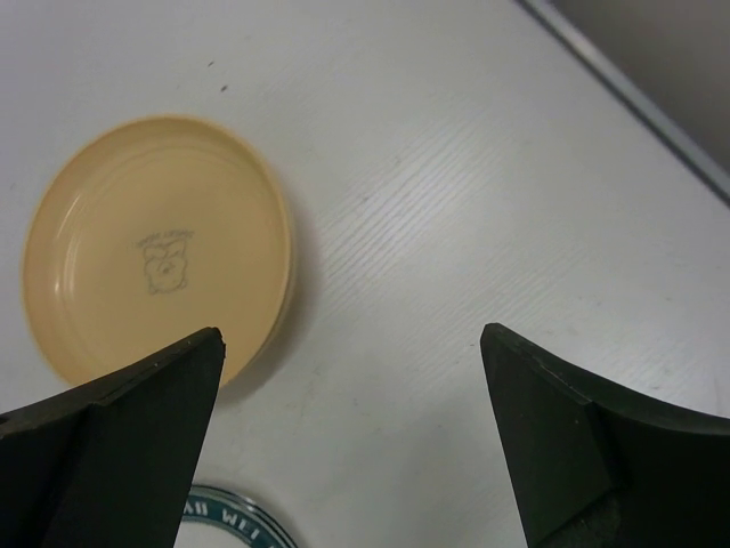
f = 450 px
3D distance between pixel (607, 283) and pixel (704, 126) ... 0.13 m.
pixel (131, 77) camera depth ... 0.35 m.
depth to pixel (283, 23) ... 0.34 m.
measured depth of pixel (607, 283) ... 0.30 m.
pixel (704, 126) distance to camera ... 0.31 m.
